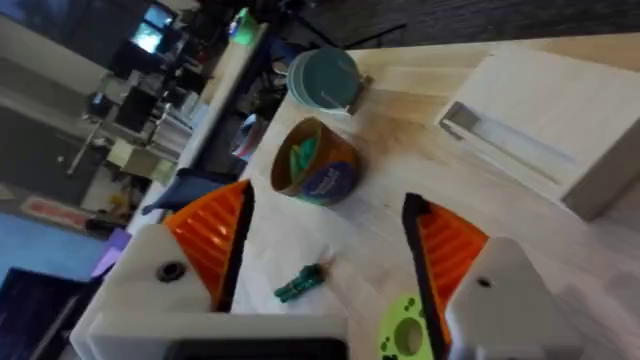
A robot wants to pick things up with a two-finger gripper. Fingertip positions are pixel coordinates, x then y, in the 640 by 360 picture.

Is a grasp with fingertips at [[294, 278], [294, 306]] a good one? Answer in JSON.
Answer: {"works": true}

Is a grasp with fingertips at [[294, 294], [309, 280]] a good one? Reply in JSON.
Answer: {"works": false, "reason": "too_narrow"}

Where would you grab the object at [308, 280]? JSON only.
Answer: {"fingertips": [[312, 300], [316, 253]]}

